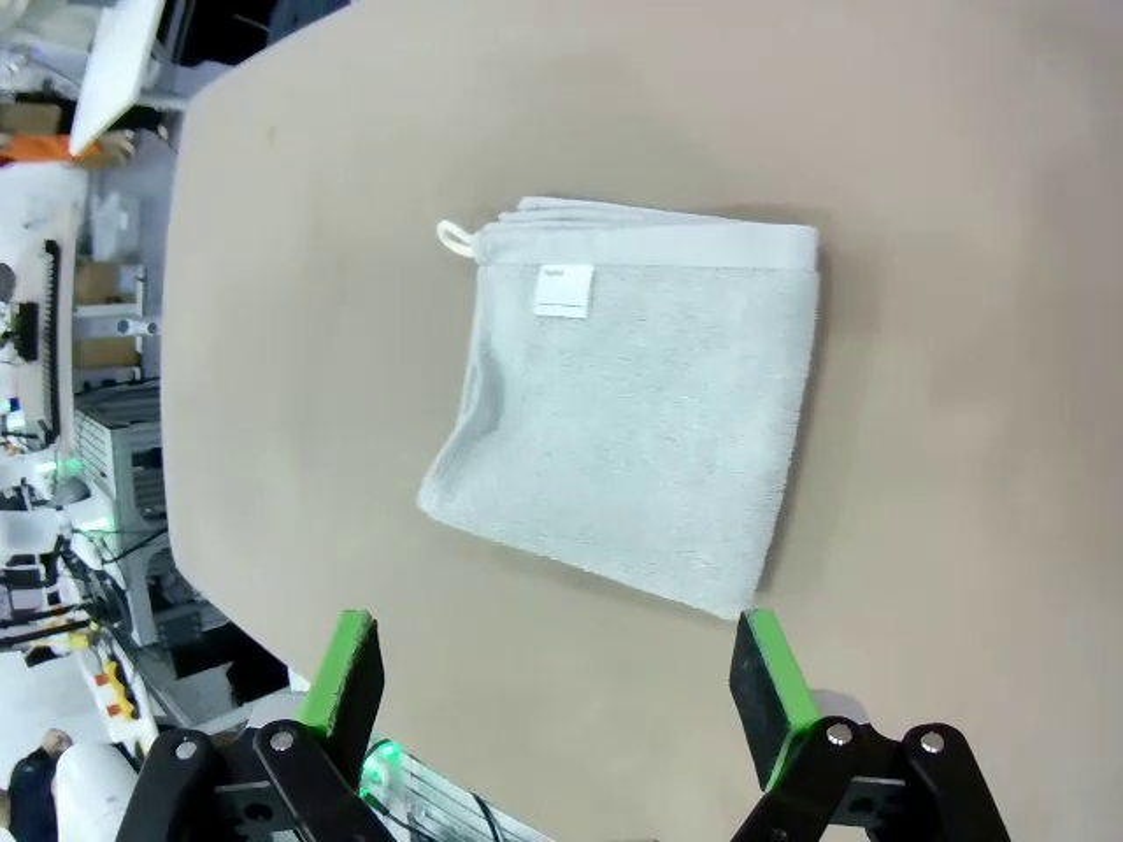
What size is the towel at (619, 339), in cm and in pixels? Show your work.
True size ≈ 18.1 cm
Edge pixels: (593, 572), (635, 208)
Size in pixels = √((635 − 593)² + (572 − 208)²) = 366 px
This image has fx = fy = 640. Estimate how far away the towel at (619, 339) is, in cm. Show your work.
Depth = focal length × true size / size in pixels = 640 × 18.1 / 366 = 31.7 cm
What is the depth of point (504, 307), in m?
0.33
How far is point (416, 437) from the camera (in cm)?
40.5
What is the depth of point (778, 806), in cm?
7.1
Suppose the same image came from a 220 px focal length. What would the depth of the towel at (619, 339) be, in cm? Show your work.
Depth = focal length × true size / size in pixels = 220 × 18.1 / 366 = 10.9 cm
